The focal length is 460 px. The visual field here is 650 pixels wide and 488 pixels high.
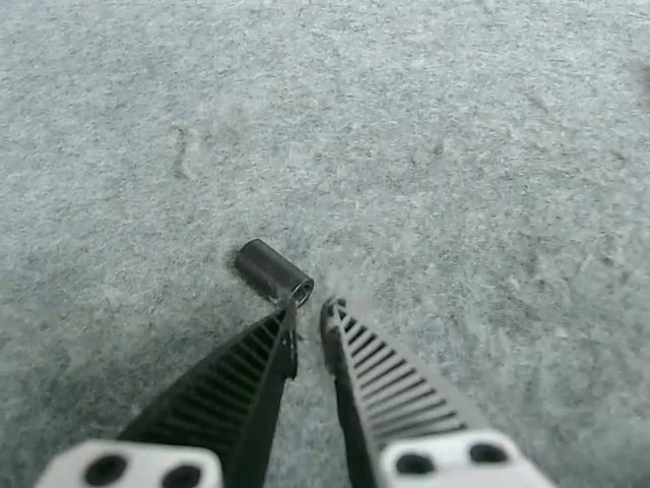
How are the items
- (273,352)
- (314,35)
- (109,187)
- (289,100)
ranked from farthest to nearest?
(314,35)
(289,100)
(109,187)
(273,352)

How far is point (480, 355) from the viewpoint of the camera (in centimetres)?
18.6

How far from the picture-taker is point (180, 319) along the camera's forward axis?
0.662 ft

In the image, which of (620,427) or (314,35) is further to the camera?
(314,35)

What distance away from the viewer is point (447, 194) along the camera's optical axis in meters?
0.239

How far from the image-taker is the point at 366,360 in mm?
103

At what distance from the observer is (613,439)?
16.5 centimetres

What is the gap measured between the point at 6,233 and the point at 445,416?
243 mm

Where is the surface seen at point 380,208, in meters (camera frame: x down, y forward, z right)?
(-0.018, 0.235, 0.029)

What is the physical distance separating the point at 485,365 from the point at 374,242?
75mm

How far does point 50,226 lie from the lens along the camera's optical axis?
238mm

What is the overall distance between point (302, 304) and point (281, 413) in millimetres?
47

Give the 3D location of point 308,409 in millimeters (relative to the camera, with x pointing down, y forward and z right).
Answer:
(63, 176, -6)

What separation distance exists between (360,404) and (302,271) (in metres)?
0.117

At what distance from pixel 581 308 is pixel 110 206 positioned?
23.3 cm

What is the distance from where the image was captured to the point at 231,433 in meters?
0.083

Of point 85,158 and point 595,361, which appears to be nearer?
point 595,361

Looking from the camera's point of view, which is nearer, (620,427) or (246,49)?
(620,427)

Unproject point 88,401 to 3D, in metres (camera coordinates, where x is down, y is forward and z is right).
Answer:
(0.062, 0.182, -0.094)

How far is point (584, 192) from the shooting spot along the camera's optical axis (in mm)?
236

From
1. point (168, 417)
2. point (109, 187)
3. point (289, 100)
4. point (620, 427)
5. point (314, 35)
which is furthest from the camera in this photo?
point (314, 35)

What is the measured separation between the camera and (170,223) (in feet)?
0.772

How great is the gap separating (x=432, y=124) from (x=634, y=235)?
120 mm
